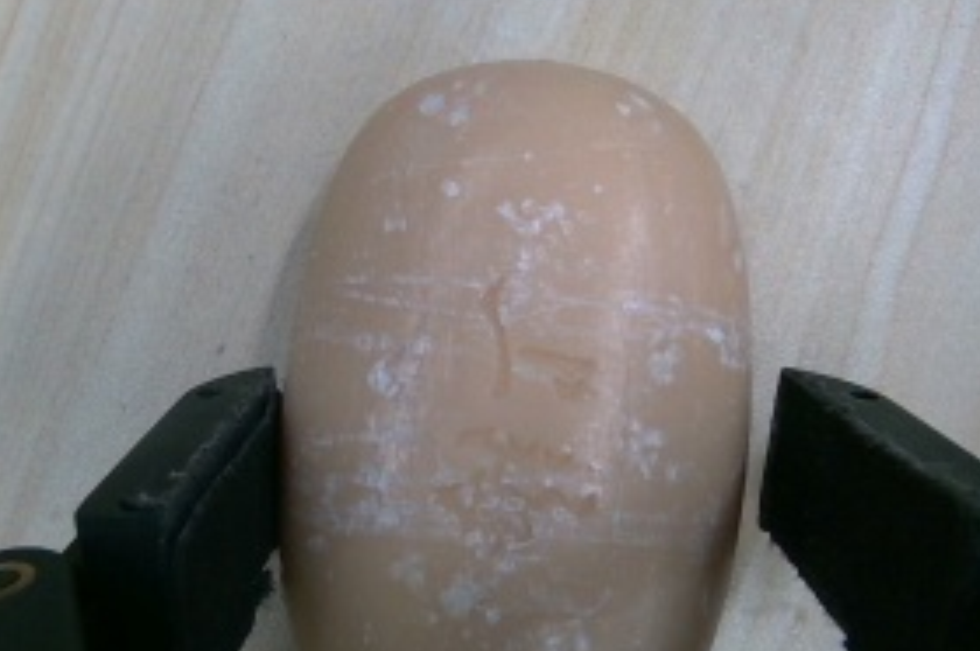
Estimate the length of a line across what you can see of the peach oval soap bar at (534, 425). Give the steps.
True size ≈ 4.9 cm
Edge pixels: (285, 417), (743, 432)
Apparent size = √((743 - 285)² + (432 - 417)²) = 458 px
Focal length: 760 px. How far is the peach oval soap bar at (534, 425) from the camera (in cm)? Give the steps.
Distance from the camera = focal length · true size / apparent size = 760 · 4.9 / 458 = 8.1 cm
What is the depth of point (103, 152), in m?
0.12
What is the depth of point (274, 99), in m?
0.12
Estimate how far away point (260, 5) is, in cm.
11.7
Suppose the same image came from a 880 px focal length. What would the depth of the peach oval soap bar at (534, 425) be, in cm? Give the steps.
Distance from the camera = focal length · true size / apparent size = 880 · 4.9 / 458 = 9.4 cm
